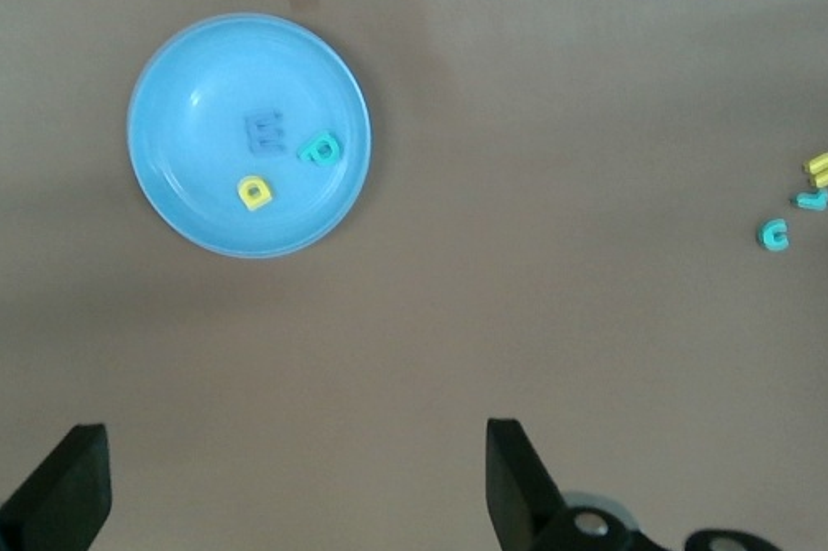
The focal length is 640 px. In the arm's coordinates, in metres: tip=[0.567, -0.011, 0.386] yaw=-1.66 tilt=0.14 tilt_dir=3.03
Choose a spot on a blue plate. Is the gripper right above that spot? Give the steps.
Blue plate: pixel (249, 137)
Where the gripper would land: (330, 163)
Offset right in the picture ≈ -0.067 m
Offset up in the picture ≈ 0.023 m
Picture right, in the arm's axes = (cos(yaw), sin(yaw)) = (cos(-1.66), sin(-1.66)) = (-0.089, -0.996)
Picture up, in the arm's axes = (-sin(yaw), cos(yaw)) = (0.996, -0.089)
Move = offset right * picture right + offset up * picture up = -0.067 * (-0.089, -0.996) + 0.023 * (0.996, -0.089) = (0.029, 0.065) m
Target = tip + move = (0.567, -0.011) + (0.029, 0.065) = (0.596, 0.054) m
Distance to move = sqrt(0.029^2 + 0.065^2) = 0.071 m
Lined up (within 0.02 m)? 0.071 >= 0.02, so no
